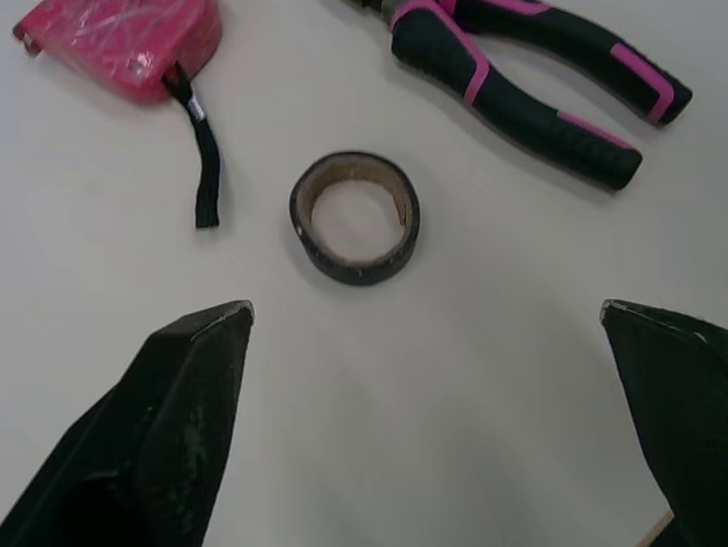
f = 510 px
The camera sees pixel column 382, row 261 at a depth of 15.2 centimetres.
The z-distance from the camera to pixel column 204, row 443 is 7.5 centimetres.
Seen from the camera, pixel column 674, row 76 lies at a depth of 17.1 centimetres.
